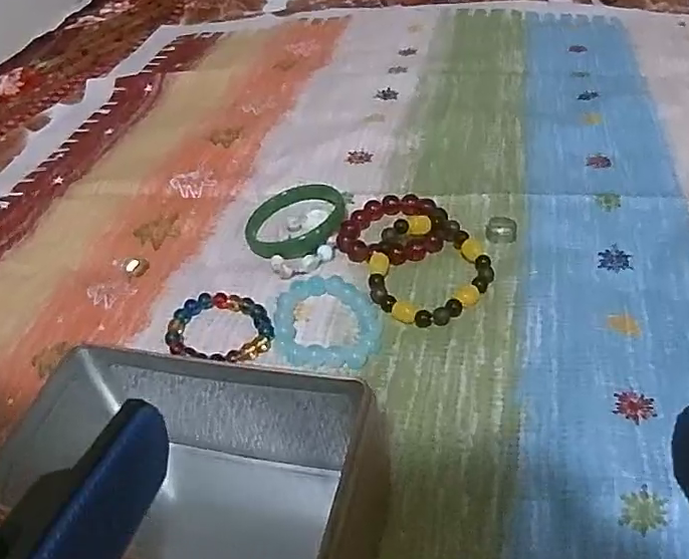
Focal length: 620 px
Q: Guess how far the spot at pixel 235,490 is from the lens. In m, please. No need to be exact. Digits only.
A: 0.28
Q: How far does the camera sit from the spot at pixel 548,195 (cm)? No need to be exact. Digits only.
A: 42
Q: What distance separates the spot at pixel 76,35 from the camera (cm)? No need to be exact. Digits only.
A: 88
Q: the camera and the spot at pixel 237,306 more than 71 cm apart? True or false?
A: false
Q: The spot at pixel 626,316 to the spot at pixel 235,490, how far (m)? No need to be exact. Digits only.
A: 0.23
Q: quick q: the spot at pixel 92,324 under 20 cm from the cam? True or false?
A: false
